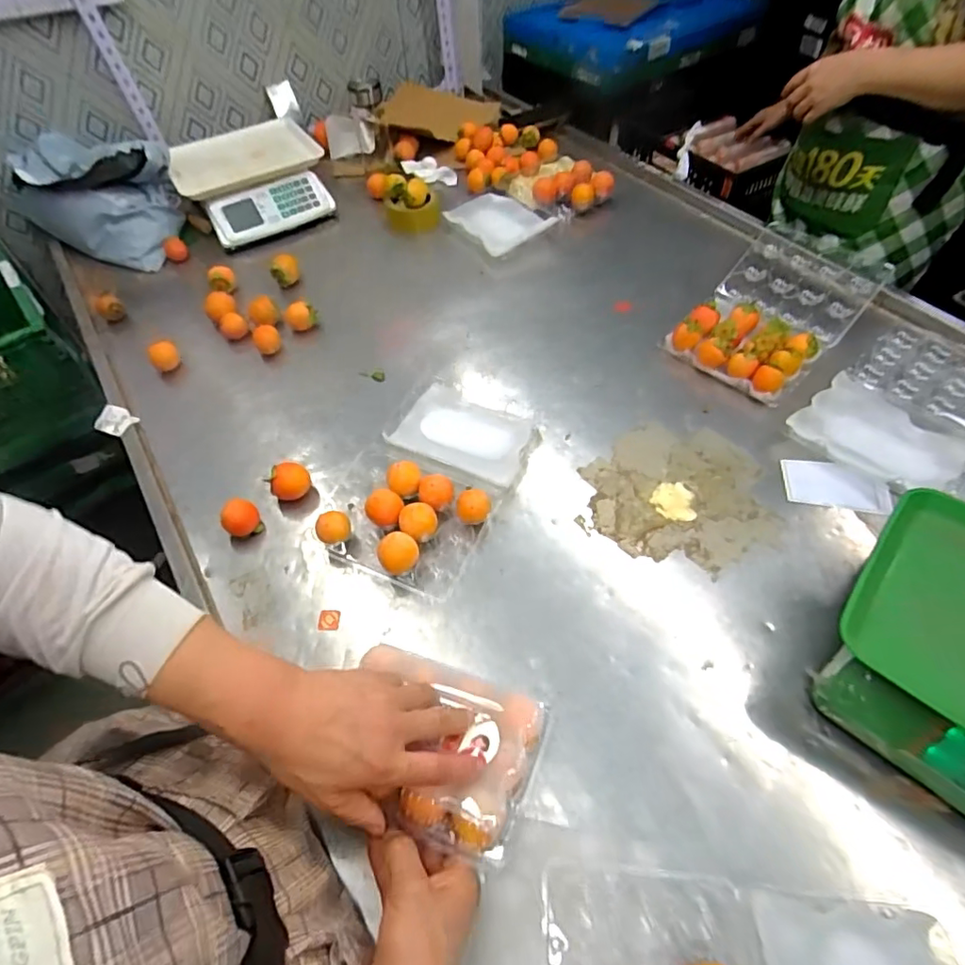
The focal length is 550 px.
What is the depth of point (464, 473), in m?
0.67
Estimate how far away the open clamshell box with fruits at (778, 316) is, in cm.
82.2
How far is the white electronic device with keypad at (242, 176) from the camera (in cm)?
108.9
